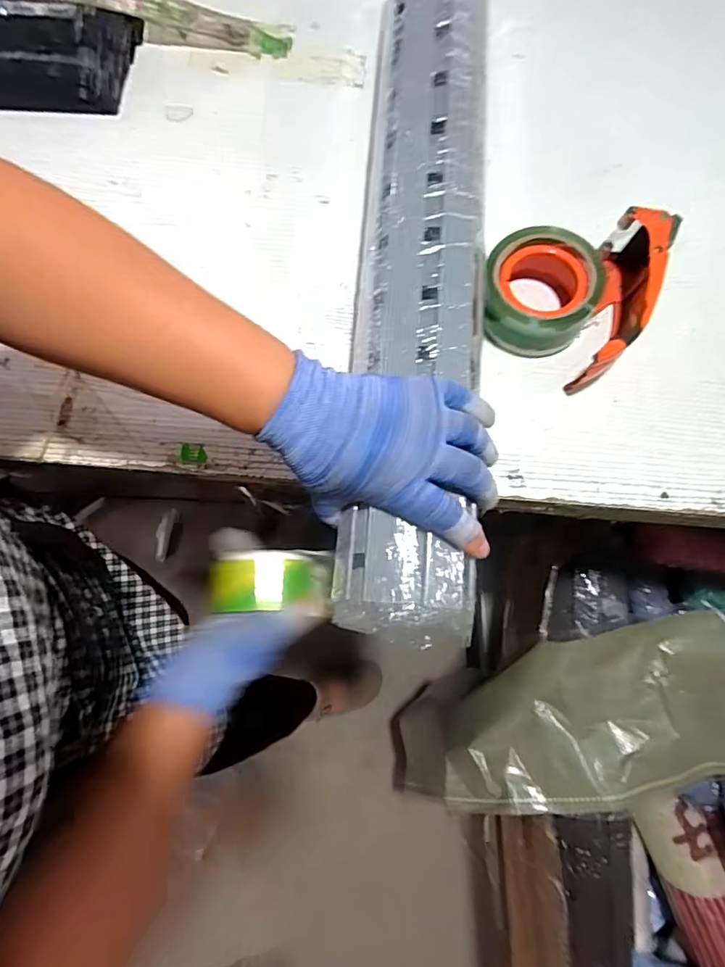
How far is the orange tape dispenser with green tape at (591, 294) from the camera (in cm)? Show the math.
Edges: (484, 300), (658, 300)
Actual size ≈ 15.0 cm
Apparent size = 658 − 484 = 174 px
Focal length ≈ 530 px
Depth = focal length × actual size ÷ apparent size = 530 × 15.0 ÷ 174 = 45.7 cm
